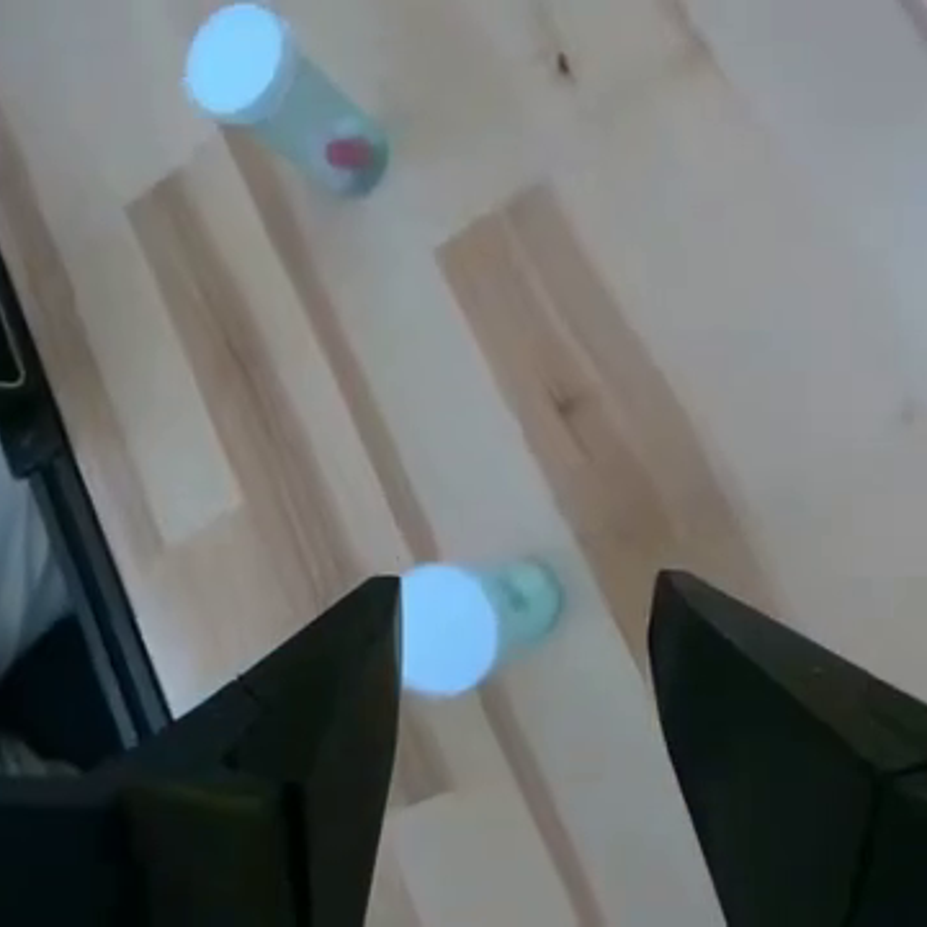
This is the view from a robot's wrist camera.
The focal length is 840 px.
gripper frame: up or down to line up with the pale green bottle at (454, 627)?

down

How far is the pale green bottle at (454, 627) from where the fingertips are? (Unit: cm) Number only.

6.1

